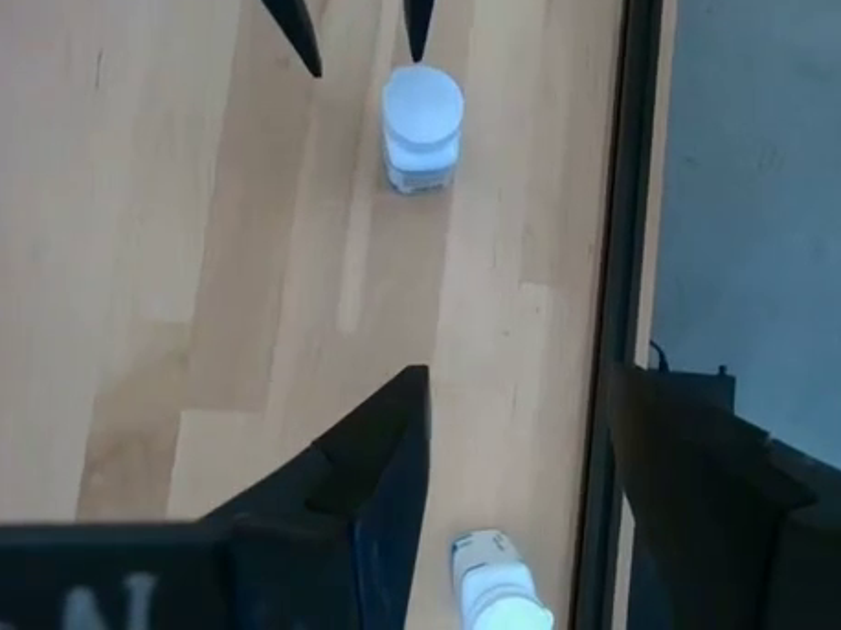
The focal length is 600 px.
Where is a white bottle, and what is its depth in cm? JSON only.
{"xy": [509, 601], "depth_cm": 28.2}
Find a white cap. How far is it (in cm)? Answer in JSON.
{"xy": [423, 96], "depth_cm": 28.9}
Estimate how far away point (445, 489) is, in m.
0.35
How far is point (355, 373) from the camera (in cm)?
35.4
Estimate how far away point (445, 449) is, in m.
0.36
